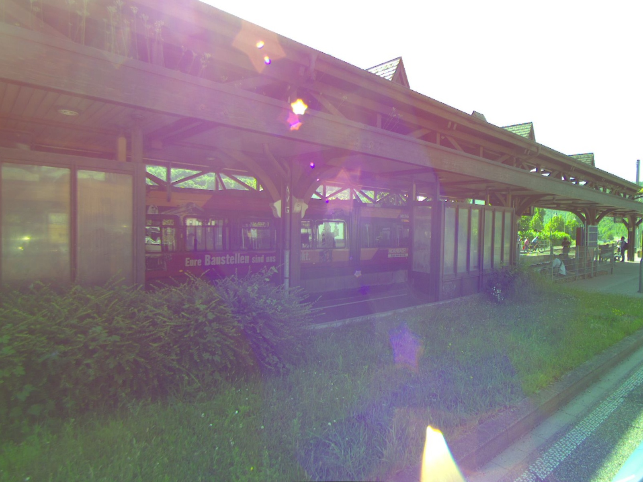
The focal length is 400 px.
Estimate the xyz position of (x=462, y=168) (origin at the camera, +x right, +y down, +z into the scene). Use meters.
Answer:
(2.94, -1.45, 8.18)

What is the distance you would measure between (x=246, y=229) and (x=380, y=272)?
20.8 feet

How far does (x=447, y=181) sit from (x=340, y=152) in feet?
15.9

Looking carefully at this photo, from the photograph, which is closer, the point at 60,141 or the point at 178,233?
the point at 60,141

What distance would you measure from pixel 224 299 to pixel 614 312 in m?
9.86

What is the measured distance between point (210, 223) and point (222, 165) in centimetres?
950

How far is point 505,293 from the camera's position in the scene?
29.5ft

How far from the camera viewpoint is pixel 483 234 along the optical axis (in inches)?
391

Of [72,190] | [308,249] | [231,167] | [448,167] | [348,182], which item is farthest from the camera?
[308,249]

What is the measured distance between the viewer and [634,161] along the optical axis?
45.8 meters

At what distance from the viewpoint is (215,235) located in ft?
57.3

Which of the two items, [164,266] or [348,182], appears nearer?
[348,182]

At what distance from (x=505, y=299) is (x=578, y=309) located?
154cm

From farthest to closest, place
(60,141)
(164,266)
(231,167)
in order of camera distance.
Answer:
(164,266)
(231,167)
(60,141)

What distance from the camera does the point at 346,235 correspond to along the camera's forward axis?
19.2m

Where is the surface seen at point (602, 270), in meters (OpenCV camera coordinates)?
(11.57, 1.16, 15.89)

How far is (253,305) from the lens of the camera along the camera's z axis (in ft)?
39.3

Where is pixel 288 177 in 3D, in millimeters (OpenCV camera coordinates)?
(-597, -1127, 7348)

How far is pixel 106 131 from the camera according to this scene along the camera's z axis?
587 centimetres

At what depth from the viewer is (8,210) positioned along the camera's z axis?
3896 mm

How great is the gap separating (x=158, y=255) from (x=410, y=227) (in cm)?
876

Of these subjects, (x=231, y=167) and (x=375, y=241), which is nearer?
(x=231, y=167)

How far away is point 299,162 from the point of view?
7.63 metres
